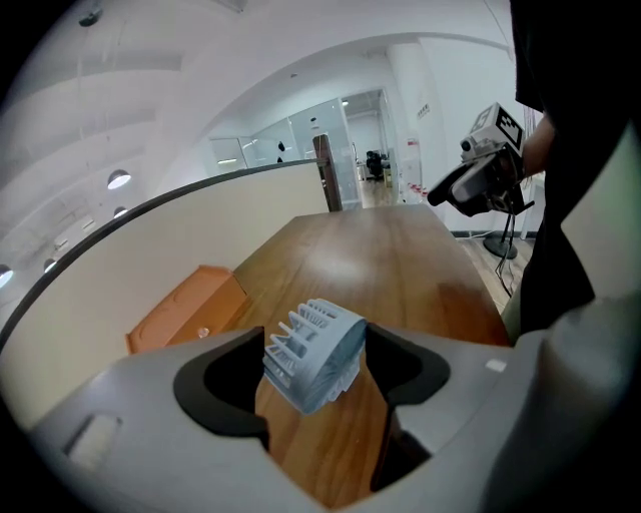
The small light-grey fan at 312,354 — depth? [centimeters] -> 6.6
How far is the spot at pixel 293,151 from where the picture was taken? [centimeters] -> 324.1
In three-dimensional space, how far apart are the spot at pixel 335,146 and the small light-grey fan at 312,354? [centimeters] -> 379.3
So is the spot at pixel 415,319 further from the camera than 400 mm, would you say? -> no
